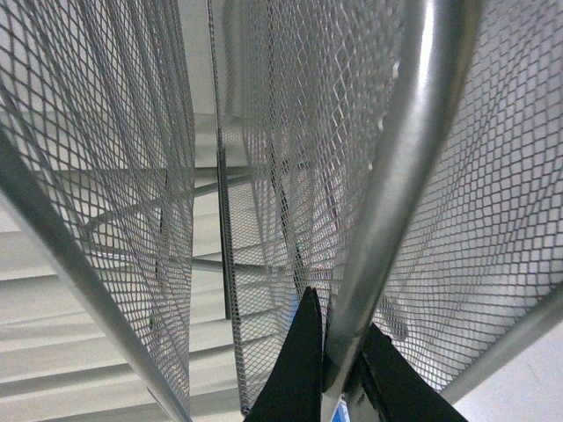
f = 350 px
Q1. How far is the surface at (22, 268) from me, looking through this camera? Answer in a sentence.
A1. The camera is separated from the surface at (22, 268) by 0.500 metres.

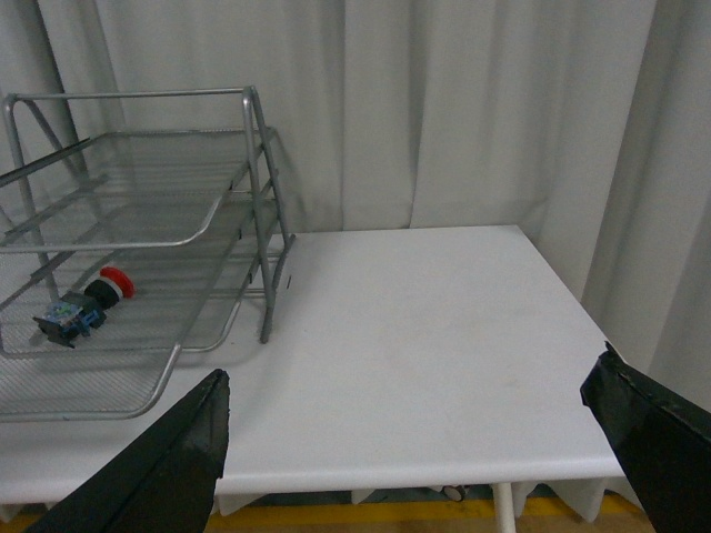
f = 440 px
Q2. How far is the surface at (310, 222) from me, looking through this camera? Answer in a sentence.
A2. The camera is separated from the surface at (310, 222) by 0.758 metres.

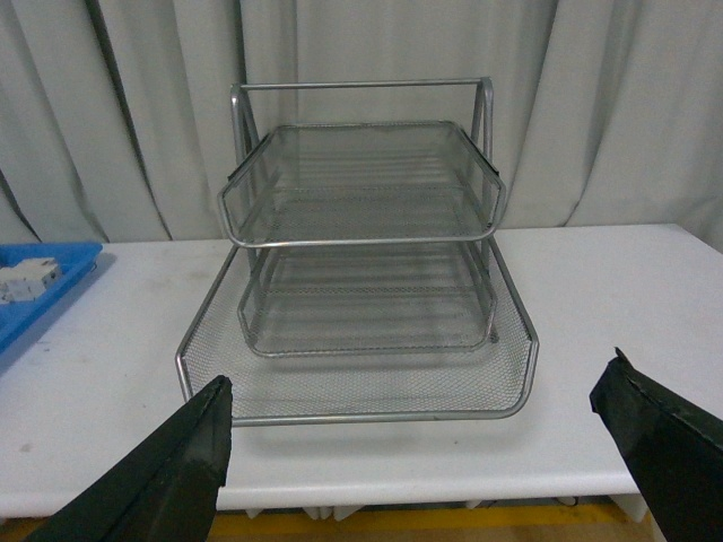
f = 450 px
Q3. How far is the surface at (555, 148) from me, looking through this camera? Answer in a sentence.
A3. The camera is separated from the surface at (555, 148) by 0.682 metres.

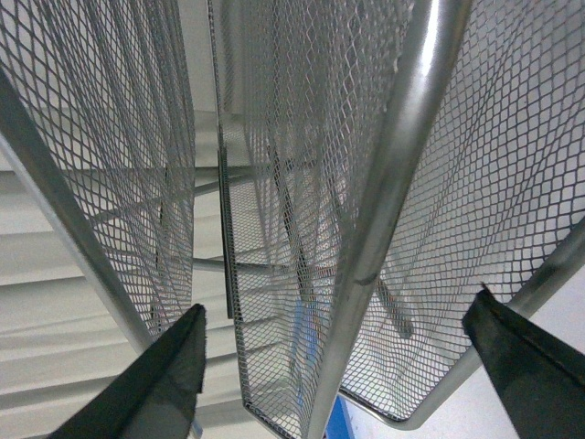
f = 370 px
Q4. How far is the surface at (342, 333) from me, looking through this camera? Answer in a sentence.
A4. The camera is separated from the surface at (342, 333) by 0.099 metres.

